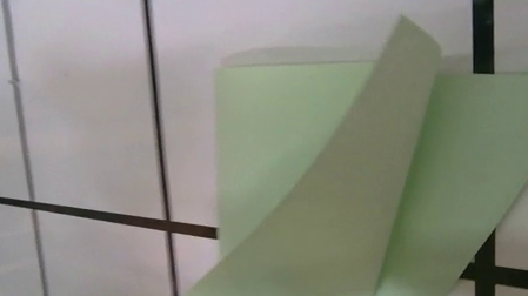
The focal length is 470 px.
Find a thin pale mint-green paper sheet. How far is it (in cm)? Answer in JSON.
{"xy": [490, 129], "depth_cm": 9.1}
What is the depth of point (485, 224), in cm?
9.4
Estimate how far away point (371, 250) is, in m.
0.110
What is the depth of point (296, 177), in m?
0.122
